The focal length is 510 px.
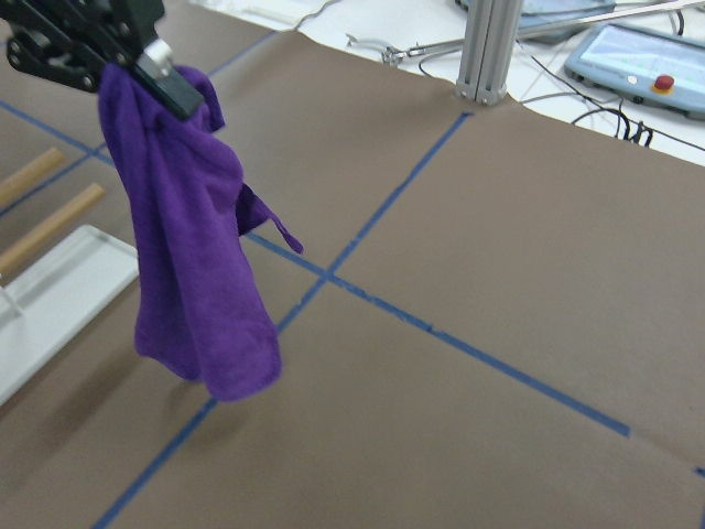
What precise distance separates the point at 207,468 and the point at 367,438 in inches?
5.41

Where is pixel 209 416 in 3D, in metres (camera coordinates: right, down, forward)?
(-0.129, 0.138, 0.458)

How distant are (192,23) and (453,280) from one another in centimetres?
72.5

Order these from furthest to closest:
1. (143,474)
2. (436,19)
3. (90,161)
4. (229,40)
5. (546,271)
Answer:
(436,19) > (229,40) > (90,161) > (546,271) > (143,474)

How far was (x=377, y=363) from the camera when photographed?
0.486m

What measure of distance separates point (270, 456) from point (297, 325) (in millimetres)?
131

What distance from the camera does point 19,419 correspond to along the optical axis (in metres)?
0.462

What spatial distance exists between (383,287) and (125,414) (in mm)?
276

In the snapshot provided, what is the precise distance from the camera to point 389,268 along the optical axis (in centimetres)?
55.8

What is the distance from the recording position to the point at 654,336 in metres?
0.494

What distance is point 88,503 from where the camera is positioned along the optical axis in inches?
16.34

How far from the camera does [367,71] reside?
81.1 cm

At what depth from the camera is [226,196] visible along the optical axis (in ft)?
1.143

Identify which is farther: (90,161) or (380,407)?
(90,161)

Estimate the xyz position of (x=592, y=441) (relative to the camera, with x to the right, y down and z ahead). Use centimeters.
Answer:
(20.3, 15.2, 43.4)

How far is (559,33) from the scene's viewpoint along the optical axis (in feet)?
3.396

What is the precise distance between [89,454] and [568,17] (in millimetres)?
1130

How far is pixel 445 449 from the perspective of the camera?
1.423 feet

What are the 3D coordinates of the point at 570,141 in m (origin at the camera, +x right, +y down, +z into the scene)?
(0.290, -0.162, 0.682)

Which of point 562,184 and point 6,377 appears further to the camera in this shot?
point 562,184

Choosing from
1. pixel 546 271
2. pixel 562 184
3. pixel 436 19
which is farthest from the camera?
pixel 436 19

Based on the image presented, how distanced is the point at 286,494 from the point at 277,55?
69.3 centimetres

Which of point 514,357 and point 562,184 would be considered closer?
point 514,357
